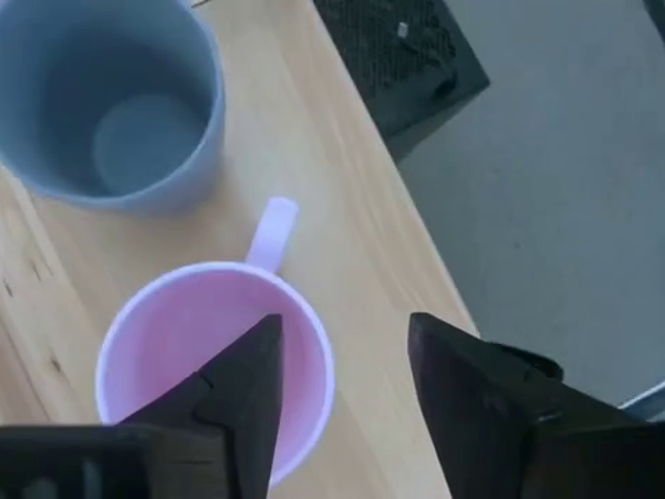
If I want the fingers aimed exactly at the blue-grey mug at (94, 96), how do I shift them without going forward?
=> Jog 11.5 cm left and 5.0 cm up.
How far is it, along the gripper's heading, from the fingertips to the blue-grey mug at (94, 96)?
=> Approximately 13.9 cm.
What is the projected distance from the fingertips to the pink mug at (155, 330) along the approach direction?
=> 6.8 cm from the fingertips.
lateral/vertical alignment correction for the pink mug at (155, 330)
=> Move 7.2 cm left and 4.1 cm down to align with the pink mug at (155, 330).
